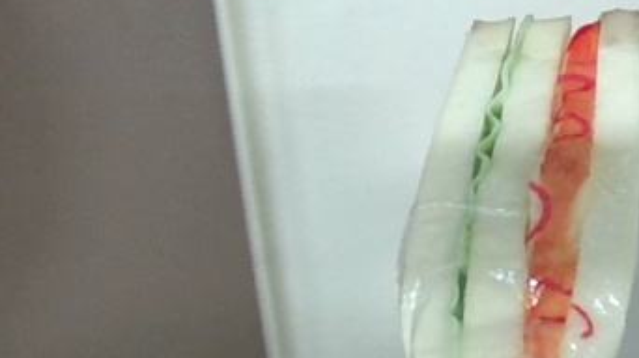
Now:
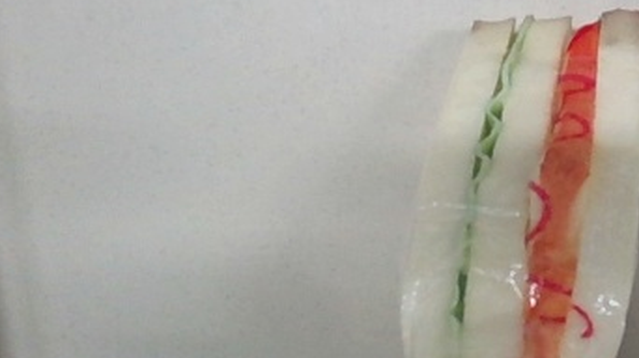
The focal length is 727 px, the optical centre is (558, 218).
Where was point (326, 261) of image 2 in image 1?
hidden
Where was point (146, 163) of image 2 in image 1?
[392, 120]
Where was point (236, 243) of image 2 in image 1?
hidden
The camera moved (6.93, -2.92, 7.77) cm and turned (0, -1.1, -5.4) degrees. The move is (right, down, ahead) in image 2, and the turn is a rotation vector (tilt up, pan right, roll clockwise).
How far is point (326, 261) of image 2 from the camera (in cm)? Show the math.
Same point in image 1: hidden, so can't triangulate
Depth ≈ 22.9 cm
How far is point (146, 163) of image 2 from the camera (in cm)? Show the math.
Same point in image 1: (392, 120)
Lens distortion: small
With the camera's turn undone = (392, 120) rotated by (0, 1.1, 5.4) degrees = (417, 106)
Disparity in x = 417 − 146 = 271 px
Pixels from centre = 417 − 558 = -141 px
Depth = (focal length × move right − pixels from centre × move ahead) / disparity = (727 × 6.93 − (-141) × 7.77) / 271 = (5038.11 − (-1095.57)) / 271 = 6133.68 / 271 = 22.6 cm
